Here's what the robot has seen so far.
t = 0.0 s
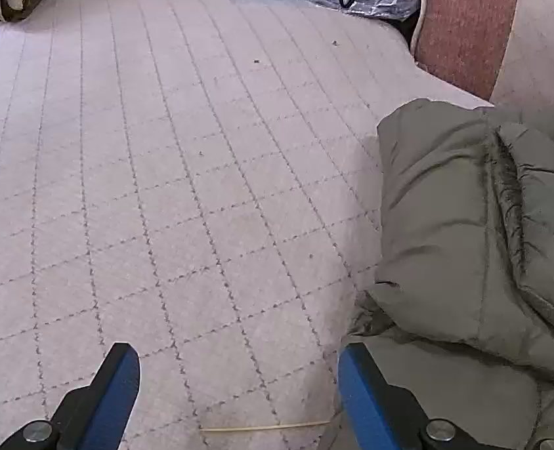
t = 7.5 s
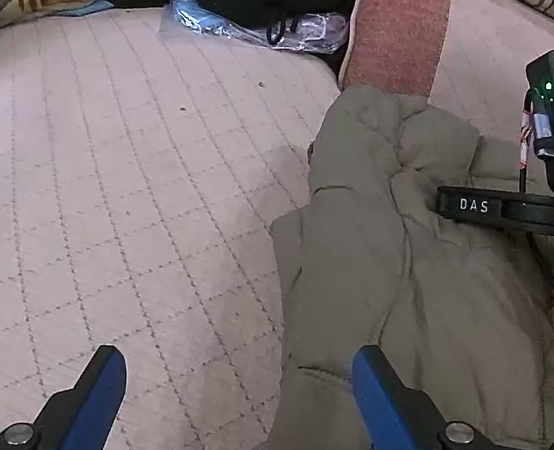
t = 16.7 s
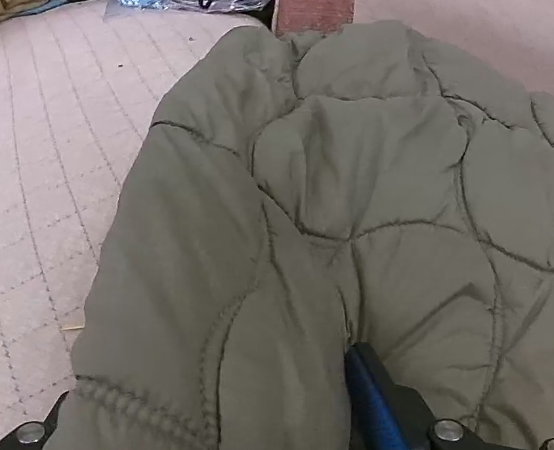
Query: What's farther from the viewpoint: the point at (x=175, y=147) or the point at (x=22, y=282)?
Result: the point at (x=22, y=282)
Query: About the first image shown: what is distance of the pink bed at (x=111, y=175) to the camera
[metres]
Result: about 0.249 meters
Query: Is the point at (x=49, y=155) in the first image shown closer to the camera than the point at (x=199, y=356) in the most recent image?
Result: no
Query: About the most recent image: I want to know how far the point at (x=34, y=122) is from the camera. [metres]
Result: about 0.316 meters
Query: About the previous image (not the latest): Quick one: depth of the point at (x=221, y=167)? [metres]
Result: about 0.323 meters
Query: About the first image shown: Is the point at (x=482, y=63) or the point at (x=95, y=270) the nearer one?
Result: the point at (x=95, y=270)
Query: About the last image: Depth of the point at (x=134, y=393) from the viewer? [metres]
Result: about 0.075 meters
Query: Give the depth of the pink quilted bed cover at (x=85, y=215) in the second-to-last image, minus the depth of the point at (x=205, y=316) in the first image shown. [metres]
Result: 0.064 meters
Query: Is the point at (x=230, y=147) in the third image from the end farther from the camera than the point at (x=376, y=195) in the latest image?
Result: yes
